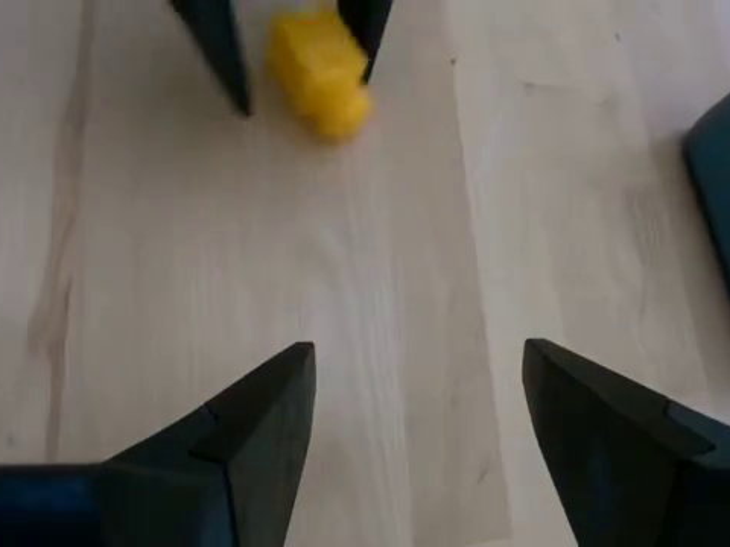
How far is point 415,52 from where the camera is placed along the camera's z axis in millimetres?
282

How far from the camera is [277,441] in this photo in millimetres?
78

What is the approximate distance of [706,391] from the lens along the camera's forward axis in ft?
0.912

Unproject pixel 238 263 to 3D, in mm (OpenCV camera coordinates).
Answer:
(-57, -4, 220)

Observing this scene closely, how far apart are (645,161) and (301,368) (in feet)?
1.010

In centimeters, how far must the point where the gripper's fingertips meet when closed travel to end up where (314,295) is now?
12.3

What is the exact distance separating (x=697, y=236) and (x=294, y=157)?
258 millimetres

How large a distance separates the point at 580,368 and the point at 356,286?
15.1cm

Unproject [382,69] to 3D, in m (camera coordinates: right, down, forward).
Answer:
(0.010, -0.113, 0.272)

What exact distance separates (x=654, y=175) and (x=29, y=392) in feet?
1.163

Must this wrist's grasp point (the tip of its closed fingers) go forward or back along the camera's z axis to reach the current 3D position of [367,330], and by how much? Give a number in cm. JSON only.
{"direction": "forward", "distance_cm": 12.0}

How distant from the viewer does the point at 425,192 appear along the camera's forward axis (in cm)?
25.9

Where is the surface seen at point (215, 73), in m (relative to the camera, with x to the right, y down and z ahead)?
(-0.064, -0.085, 0.210)

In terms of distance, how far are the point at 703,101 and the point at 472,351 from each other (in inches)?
10.72

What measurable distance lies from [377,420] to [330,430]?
0.072 ft

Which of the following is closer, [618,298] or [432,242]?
[432,242]

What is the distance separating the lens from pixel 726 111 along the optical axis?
29.1cm

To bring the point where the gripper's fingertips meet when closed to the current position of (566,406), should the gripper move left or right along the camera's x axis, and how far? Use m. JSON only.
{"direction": "right", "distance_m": 0.023}

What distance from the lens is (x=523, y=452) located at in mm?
235

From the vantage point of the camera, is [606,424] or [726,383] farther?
[726,383]

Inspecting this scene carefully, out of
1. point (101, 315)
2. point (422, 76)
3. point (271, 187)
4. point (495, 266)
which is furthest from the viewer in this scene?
point (422, 76)

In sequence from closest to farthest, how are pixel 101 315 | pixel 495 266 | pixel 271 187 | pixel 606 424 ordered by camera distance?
pixel 606 424 → pixel 101 315 → pixel 271 187 → pixel 495 266

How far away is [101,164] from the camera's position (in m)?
0.214

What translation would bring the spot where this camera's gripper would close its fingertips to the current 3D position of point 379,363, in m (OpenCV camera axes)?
(-0.005, 0.022, 0.117)

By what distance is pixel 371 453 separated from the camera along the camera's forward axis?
214 mm

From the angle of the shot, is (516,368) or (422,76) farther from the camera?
(422,76)

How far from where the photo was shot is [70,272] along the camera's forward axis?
19.9cm
